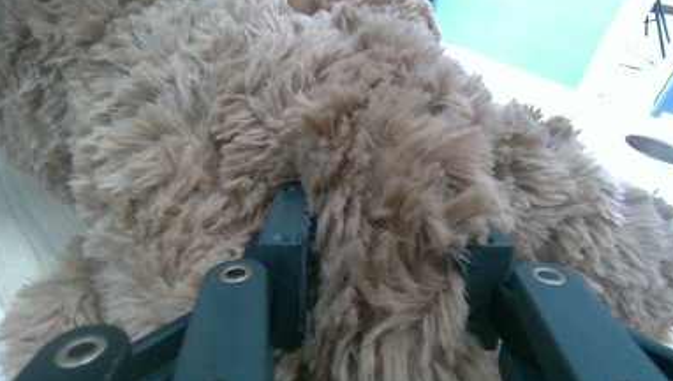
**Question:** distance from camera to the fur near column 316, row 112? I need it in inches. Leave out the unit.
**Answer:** 3.3

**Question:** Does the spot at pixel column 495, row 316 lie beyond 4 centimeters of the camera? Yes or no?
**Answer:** yes

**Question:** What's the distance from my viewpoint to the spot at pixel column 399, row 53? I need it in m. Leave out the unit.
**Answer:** 0.091

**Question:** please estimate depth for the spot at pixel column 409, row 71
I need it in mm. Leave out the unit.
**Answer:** 89

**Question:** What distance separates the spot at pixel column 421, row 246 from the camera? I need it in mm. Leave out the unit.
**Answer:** 73

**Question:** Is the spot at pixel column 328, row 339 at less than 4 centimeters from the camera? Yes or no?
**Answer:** no

